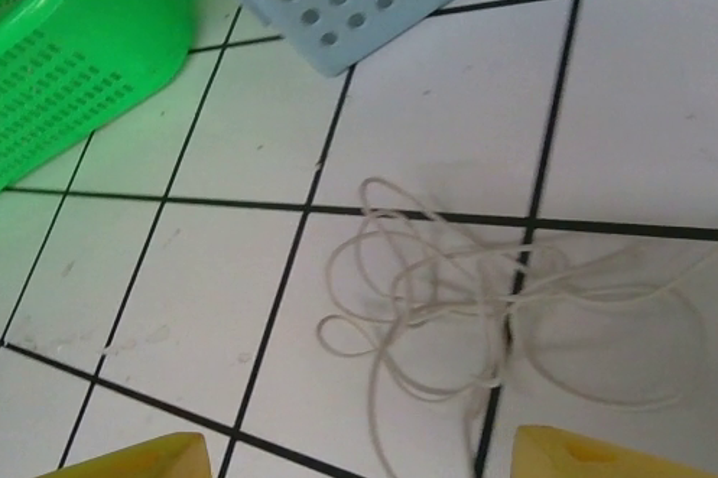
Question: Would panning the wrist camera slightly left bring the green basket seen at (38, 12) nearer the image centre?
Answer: yes

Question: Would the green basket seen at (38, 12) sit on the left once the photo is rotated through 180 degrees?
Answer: no

